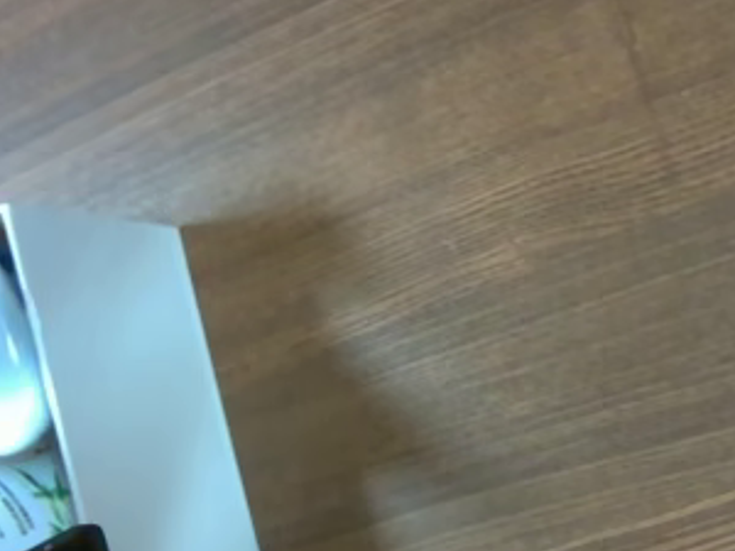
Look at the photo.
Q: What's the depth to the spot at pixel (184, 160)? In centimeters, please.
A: 40.5 centimeters
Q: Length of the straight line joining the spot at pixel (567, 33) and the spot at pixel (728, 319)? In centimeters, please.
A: 14.3 centimeters
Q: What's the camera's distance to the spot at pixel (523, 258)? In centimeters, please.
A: 34.4 centimeters
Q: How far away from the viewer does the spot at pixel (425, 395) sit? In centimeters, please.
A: 35.8 centimeters
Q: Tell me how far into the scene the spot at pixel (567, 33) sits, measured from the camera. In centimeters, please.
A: 34.0 centimeters
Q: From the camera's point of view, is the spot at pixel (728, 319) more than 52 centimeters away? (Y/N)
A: N
